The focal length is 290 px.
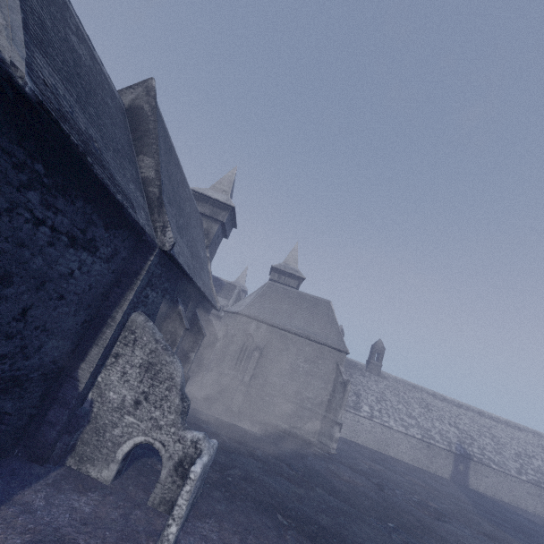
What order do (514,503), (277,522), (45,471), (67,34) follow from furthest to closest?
1. (514,503)
2. (277,522)
3. (45,471)
4. (67,34)

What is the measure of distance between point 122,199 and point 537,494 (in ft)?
162

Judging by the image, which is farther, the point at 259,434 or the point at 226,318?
the point at 226,318

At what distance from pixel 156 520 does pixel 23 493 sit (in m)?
3.17

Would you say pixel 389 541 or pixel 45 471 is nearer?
pixel 45 471

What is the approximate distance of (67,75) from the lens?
6.17 meters

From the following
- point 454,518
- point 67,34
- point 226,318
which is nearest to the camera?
point 67,34

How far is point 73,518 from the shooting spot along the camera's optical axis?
6666 millimetres

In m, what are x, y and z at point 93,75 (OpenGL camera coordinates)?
(-5.20, 5.72, -8.31)

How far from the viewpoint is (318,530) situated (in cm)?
1033

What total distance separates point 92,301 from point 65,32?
696cm

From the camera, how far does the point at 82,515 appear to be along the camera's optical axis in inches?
269

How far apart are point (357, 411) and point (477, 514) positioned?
13313mm

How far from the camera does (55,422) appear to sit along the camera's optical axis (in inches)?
327

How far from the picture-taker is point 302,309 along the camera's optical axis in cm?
2775

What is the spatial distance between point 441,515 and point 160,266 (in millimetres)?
22059

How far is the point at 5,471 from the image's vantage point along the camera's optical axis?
23.9ft

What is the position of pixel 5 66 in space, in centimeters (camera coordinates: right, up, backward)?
(-361, 279, -388)

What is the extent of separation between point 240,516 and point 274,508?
1.93 m

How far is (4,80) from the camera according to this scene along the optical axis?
435 cm

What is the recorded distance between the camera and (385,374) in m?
40.8

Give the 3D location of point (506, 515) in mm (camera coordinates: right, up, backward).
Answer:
(20279, -21032, -24837)

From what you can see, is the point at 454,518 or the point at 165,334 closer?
the point at 165,334
